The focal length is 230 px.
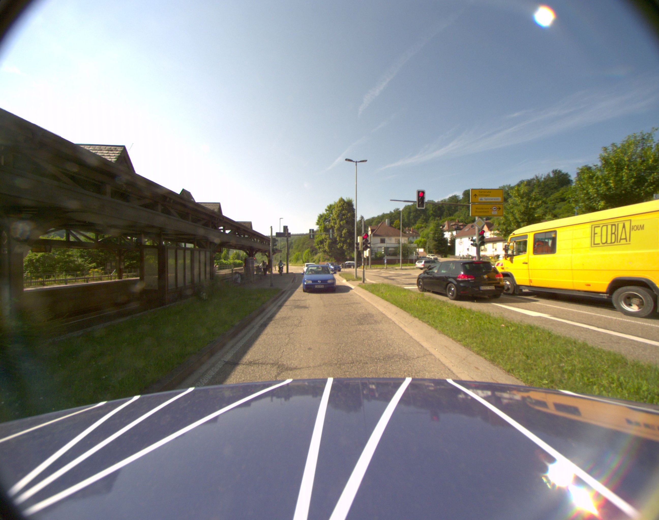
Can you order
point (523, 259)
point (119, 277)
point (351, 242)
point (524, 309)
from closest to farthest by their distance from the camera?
point (524, 309)
point (523, 259)
point (119, 277)
point (351, 242)

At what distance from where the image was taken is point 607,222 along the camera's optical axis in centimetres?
609

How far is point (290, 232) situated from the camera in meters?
31.4

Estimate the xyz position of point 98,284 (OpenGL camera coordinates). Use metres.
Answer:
(-19.97, -1.86, -19.89)

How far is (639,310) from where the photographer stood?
5516 mm

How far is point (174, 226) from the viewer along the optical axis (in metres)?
8.07

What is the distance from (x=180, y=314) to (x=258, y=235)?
19.2 metres

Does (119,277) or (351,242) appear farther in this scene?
(351,242)

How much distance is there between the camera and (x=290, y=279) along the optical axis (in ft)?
68.1

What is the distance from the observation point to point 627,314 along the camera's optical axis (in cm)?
567

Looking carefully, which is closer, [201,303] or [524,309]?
[524,309]

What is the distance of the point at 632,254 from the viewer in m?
5.53

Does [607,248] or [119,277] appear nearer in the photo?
[607,248]

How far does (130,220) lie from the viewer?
20.1 feet

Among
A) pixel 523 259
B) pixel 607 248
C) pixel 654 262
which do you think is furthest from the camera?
pixel 523 259

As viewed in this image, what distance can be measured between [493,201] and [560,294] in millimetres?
10906

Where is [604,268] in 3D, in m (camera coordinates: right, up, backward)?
(7.17, -0.15, -6.07)

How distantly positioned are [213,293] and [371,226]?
59.0 metres

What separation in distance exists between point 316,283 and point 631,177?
18.3m

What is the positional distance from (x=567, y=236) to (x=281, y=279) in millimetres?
19149

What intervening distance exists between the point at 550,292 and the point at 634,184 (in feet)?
40.1

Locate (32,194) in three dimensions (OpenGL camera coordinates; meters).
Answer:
(-5.19, 1.19, -4.03)

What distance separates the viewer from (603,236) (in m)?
6.11
